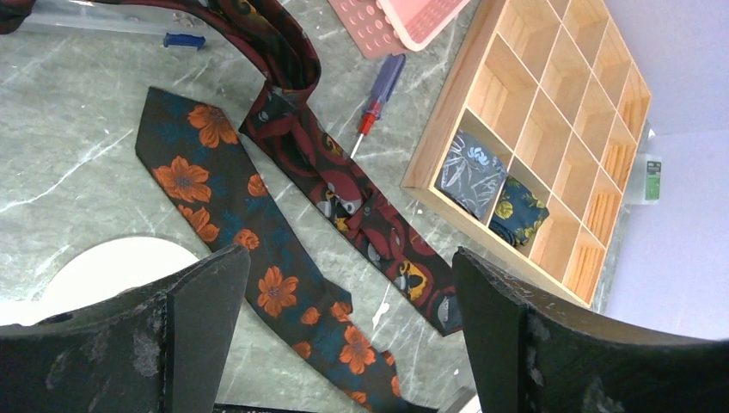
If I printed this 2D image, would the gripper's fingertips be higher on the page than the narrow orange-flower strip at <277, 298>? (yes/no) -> yes
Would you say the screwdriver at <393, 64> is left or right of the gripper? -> right
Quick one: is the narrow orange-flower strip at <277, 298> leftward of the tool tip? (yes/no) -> yes
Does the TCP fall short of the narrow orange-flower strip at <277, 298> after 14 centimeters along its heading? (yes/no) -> no
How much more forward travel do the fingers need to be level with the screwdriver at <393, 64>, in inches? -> 11.7 inches
